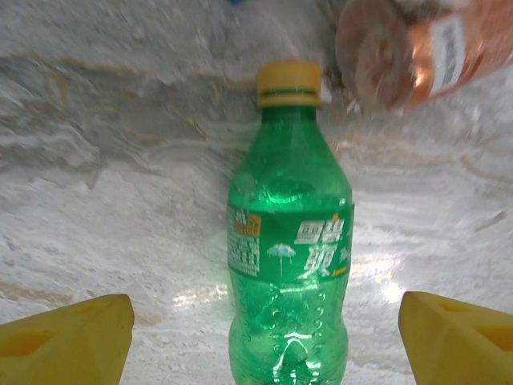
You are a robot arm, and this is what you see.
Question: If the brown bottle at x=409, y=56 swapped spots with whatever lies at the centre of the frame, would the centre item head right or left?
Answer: right

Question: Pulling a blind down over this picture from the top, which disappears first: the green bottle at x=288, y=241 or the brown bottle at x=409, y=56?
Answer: the brown bottle

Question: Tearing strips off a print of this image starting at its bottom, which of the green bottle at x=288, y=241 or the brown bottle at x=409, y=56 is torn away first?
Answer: the green bottle

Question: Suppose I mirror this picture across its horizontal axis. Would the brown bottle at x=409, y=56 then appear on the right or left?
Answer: right

